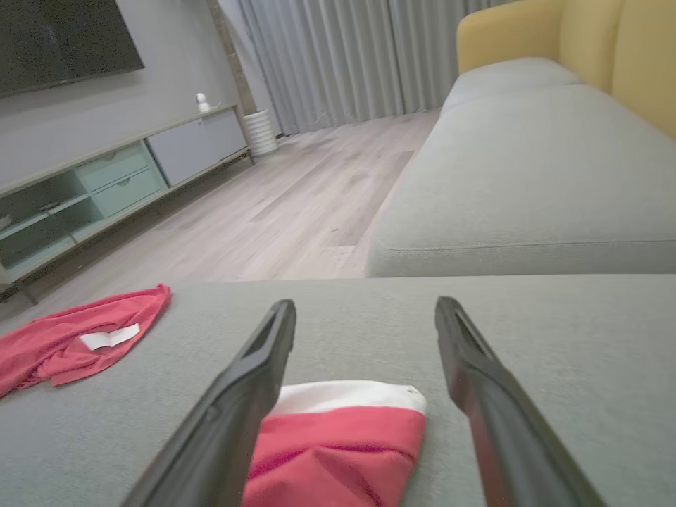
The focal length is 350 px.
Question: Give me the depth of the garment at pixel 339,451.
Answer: 0.6 ft

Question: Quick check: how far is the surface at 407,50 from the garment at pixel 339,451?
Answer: 12.2 ft

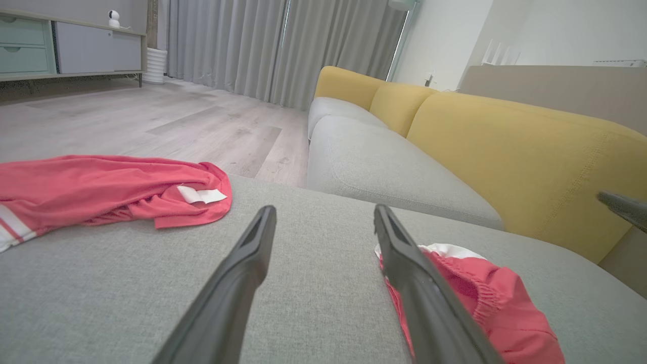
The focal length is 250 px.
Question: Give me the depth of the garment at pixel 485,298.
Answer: 0.7 ft

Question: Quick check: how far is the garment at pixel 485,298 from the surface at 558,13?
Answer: 6.7 ft

